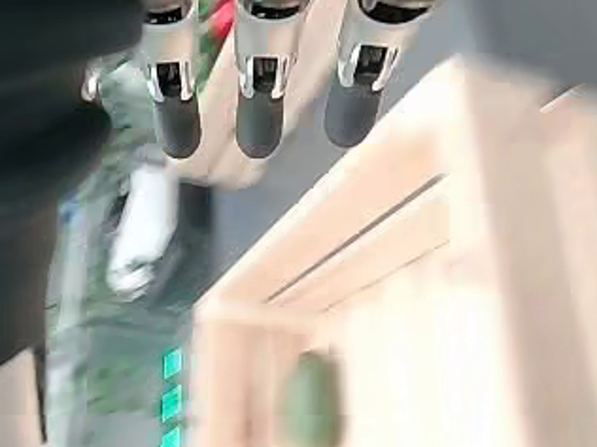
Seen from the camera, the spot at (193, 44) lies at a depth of 16.8 cm.
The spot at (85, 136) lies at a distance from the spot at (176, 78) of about 11.8 cm.
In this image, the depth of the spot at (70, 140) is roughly 6.1 cm.
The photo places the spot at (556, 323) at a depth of 25.5 cm.
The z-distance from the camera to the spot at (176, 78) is 17.6 cm.
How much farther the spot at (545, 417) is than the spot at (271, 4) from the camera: 8.2 cm.
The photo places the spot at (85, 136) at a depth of 6.3 cm.
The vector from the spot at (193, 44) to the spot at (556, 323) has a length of 17.8 cm.
